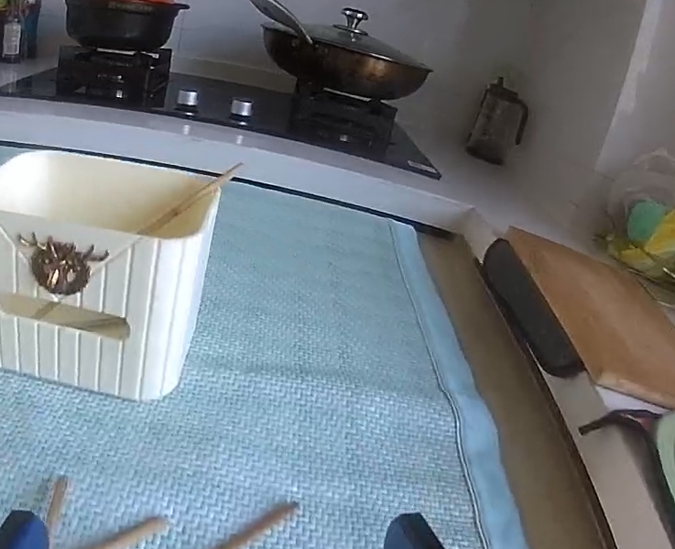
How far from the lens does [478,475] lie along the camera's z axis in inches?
15.93

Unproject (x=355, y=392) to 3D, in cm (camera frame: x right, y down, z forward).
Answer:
(1.5, 9.1, 43.5)

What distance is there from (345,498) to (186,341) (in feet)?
0.499

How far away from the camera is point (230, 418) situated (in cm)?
38.0

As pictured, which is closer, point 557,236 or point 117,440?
point 117,440

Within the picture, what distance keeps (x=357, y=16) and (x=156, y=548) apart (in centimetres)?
96.7

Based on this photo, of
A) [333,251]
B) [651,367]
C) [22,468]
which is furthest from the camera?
[333,251]

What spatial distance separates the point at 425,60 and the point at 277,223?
31.30 inches

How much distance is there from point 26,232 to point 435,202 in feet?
2.045

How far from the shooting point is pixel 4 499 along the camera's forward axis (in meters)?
0.257

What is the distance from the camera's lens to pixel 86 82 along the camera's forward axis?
2.994 ft

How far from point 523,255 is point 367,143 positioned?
1.356 feet

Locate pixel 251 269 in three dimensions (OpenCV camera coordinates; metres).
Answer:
(-0.089, -0.006, 0.584)

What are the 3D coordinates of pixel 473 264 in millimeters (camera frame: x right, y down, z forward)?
(198, -19, 805)

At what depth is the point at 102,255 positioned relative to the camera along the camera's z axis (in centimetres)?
30.9

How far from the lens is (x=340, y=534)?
0.319 m

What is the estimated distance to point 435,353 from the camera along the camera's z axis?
544 millimetres

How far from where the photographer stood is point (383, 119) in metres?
1.006

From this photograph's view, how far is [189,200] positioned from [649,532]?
41.4cm

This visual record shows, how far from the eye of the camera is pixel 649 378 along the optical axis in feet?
1.522

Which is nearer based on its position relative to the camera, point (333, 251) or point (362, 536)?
point (362, 536)

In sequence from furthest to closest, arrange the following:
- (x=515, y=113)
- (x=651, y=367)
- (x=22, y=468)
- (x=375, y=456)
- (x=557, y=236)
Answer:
(x=515, y=113), (x=557, y=236), (x=651, y=367), (x=375, y=456), (x=22, y=468)
